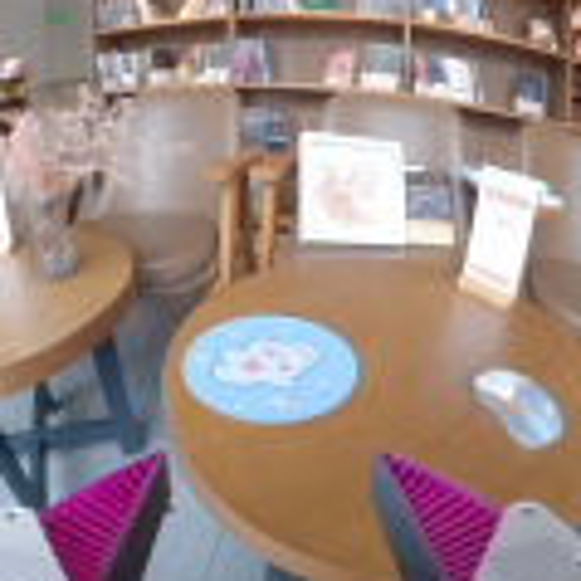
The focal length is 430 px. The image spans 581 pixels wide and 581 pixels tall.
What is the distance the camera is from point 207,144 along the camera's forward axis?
50.88 inches

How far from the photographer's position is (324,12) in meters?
1.73

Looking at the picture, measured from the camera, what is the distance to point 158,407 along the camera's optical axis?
1132 mm

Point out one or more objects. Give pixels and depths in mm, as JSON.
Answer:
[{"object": "round blue mouse mat", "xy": [270, 363], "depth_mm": 502}]

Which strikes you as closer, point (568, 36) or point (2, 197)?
point (2, 197)

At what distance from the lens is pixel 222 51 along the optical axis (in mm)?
1946

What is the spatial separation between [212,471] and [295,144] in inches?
82.15

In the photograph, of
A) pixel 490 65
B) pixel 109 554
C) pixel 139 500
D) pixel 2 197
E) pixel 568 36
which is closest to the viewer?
pixel 109 554

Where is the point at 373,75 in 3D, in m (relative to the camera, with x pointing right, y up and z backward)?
(0.410, 1.040, -1.863)

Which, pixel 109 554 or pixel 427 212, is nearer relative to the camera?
pixel 109 554

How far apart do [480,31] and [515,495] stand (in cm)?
204.1

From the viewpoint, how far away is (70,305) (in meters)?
0.59

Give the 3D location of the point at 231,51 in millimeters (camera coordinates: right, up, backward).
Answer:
(-281, 1194, -1880)

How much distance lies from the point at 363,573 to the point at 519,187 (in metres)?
0.57

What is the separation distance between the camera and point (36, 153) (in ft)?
1.79

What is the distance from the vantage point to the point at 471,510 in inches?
3.92

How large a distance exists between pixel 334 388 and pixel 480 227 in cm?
39.4

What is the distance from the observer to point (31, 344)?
0.49 meters
